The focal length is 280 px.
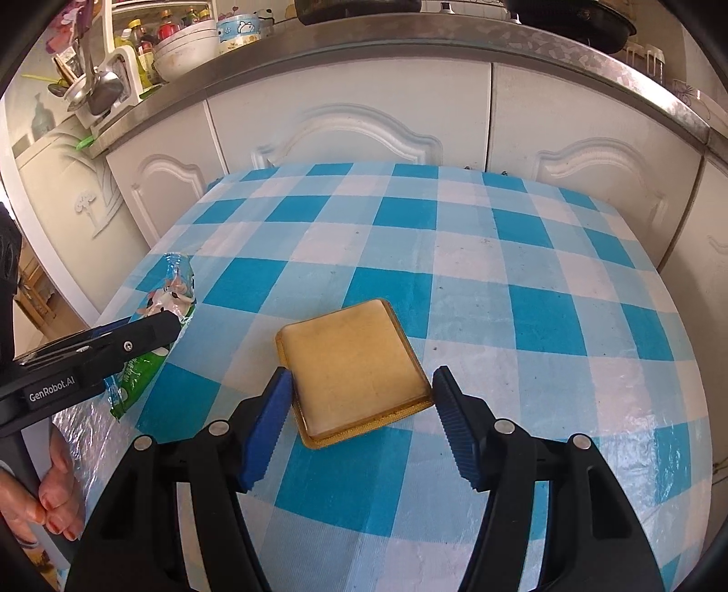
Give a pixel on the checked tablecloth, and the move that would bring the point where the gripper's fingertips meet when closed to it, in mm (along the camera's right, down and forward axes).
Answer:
(500,273), offset (100, -58, 64)

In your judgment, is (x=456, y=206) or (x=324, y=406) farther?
(x=456, y=206)

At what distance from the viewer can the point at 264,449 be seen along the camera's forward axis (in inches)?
3.01

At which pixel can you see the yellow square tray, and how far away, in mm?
[354, 360], 122 mm

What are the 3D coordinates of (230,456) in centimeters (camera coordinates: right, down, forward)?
(-3.8, 4.4, 6.4)

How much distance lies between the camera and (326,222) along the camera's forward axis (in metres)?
0.253

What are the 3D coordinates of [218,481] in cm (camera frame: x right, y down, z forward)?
(-3.6, 4.3, 5.1)

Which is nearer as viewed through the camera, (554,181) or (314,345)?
(314,345)

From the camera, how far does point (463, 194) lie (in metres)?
0.275

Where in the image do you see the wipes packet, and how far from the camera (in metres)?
[169,291], 0.145 metres

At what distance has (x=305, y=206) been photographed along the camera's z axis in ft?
0.910

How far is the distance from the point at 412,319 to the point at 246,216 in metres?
0.219

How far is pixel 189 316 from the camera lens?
0.145 meters

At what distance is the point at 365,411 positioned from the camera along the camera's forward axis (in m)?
0.110

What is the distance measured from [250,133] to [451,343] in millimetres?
406

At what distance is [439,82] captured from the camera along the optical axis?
251 mm

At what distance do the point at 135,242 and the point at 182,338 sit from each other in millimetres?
749

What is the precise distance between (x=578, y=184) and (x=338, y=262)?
35.9 cm

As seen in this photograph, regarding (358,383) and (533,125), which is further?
(533,125)

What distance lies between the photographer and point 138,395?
11.0 centimetres
